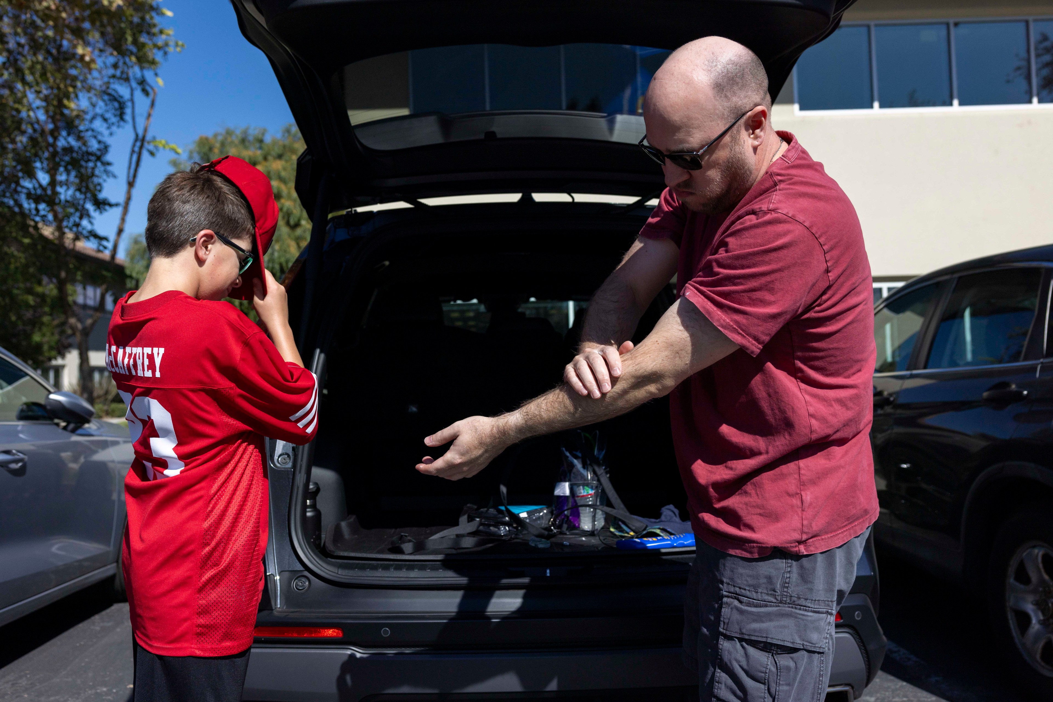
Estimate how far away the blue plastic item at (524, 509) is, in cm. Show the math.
Edge pixels: (509, 509), (545, 508)
Physical size ≈ 14.1 cm
Size in the image = √((545 − 509)² + (509 − 508)²) = 36 px
Focal length ≈ 760 px
Depth = focal length × physical size / size in the image = 760 × 14.1 / 36 = 297.7 cm
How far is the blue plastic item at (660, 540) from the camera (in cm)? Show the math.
Edge pixels: (615, 546), (694, 539)
Physical size ≈ 25.0 cm
Size in the image = √((694 − 615)² + (546 − 539)²) = 79 px
Depth = focal length × physical size / size in the image = 760 × 25.0 / 79 = 240.5 cm
